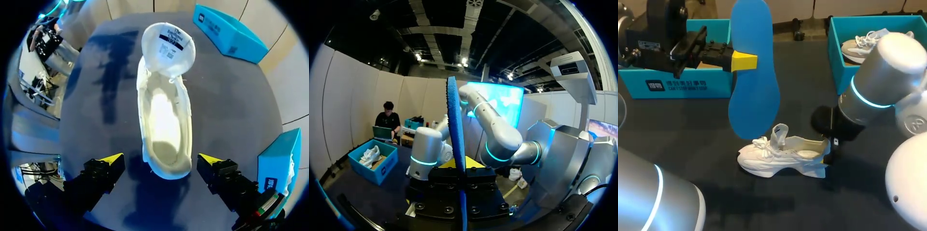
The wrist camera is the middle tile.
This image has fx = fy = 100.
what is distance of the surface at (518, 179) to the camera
5.9 ft

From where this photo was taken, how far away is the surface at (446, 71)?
19.4 ft

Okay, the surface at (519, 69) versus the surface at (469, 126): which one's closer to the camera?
The surface at (469, 126)

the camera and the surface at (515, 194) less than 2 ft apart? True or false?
False

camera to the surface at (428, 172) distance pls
1.0 ft

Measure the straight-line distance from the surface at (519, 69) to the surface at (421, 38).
17.4 ft

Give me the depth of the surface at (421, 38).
11.4 ft

